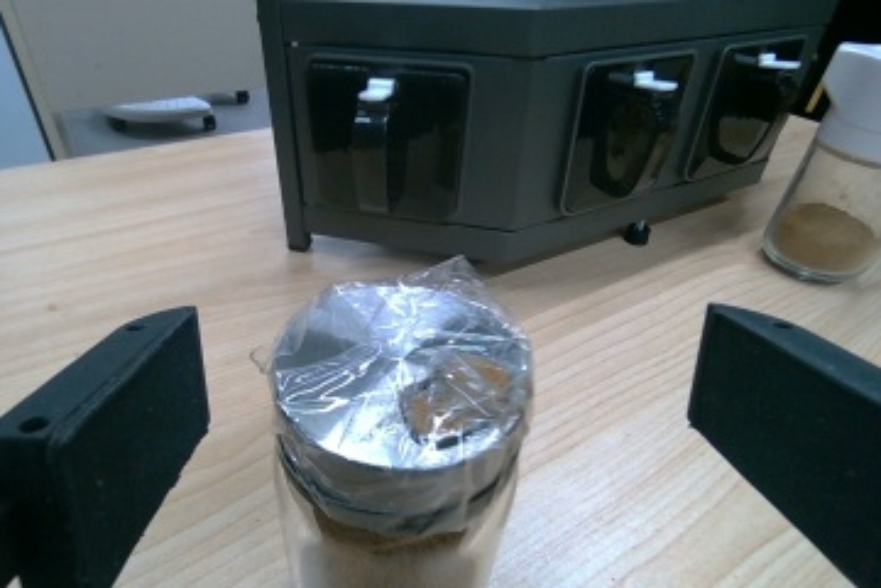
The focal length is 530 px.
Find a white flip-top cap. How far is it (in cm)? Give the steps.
Position in the image: (865, 128)
Opposite edges: (863, 45), (863, 158)
Span in pixels = 158 - 45 = 113 px
Real span: about 5.2 cm
Depth = focal length * real span / span in pixels = 530 * 5.2 / 113 = 24.4 cm
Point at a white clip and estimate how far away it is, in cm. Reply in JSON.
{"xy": [378, 91], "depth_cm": 22.9}
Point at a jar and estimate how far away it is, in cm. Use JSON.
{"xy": [847, 197], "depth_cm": 27.4}
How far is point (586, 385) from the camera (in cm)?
23.9
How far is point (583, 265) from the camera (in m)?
0.318
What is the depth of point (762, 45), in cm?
28.6
